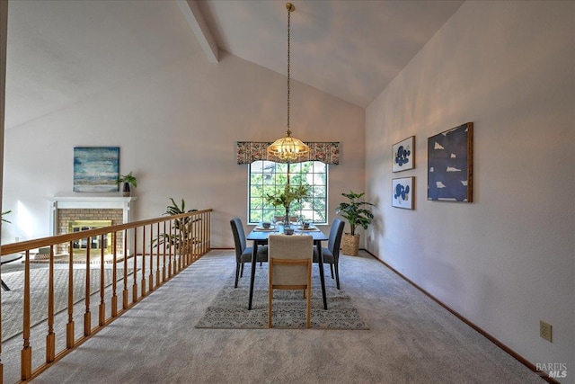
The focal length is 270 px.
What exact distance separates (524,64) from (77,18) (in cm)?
506

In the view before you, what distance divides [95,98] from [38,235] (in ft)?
9.77

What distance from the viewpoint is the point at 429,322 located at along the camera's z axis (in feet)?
8.23

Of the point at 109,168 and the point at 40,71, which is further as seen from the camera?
the point at 109,168

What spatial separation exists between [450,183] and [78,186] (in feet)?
21.2

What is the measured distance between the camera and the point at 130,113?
554cm

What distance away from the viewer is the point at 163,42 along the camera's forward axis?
4809 mm

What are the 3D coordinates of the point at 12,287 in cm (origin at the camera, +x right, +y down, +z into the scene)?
(-361, 125, 357)

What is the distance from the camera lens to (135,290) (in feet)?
9.46

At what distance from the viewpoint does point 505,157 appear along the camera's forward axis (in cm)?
209

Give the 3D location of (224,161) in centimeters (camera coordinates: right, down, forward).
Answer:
(-129, -62, 555)

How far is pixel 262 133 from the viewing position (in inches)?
218

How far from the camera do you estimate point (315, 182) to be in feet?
18.8

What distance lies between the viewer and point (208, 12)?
4.26 meters

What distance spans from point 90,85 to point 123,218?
8.58 feet

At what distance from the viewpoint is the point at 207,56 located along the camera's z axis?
5461 millimetres

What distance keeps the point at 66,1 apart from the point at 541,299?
221 inches

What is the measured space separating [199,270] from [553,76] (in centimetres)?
430

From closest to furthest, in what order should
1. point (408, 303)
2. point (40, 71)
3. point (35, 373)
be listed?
point (35, 373) < point (408, 303) < point (40, 71)

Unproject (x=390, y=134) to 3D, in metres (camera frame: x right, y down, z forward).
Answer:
(1.64, -0.92, 4.34)

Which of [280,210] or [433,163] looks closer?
[433,163]

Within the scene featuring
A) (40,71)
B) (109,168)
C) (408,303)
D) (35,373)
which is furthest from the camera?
(109,168)
